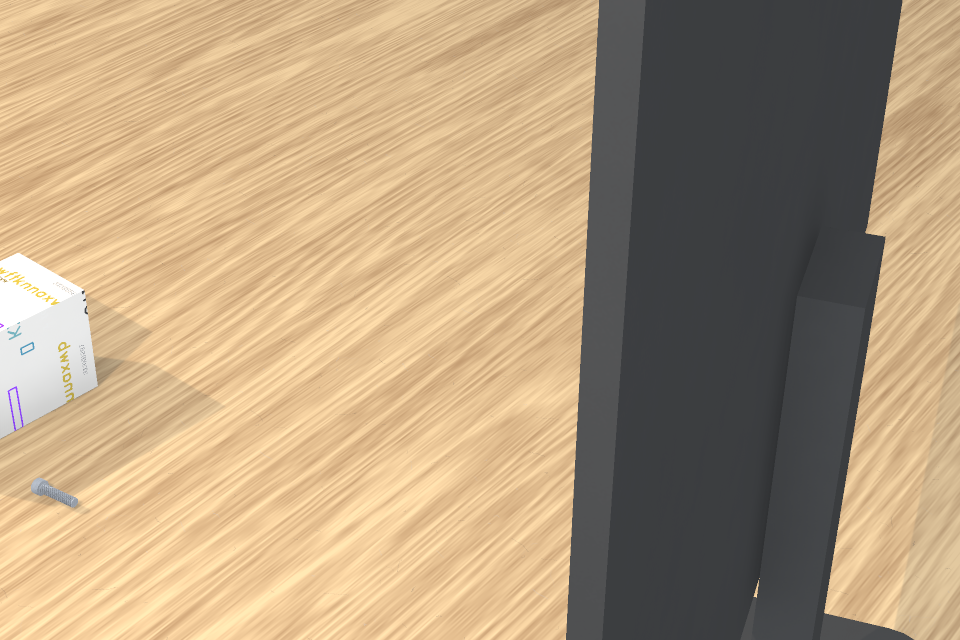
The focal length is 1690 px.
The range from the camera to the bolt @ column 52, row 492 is 0.954 metres.
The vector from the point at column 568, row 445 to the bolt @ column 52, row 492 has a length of 0.299 metres.
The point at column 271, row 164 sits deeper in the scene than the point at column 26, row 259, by 0.260 metres.
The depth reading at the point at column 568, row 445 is 1.006 metres.
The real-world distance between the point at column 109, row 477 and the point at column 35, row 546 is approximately 0.067 metres.
